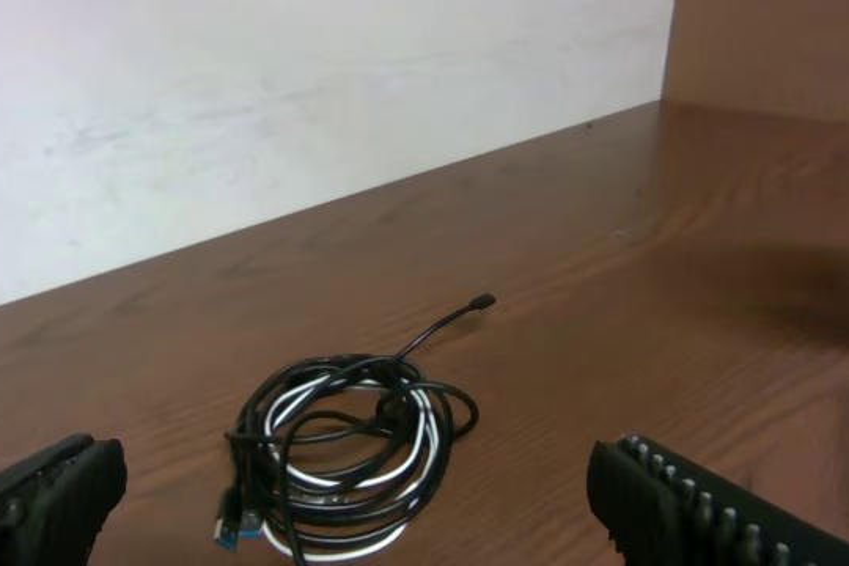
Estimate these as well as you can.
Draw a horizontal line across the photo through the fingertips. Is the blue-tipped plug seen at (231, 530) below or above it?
below

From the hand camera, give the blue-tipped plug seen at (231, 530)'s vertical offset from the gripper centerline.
down by 16.9cm

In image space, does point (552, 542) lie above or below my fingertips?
below

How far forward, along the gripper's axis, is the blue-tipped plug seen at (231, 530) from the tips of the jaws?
approximately 11.8cm

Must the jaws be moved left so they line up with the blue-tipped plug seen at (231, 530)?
yes

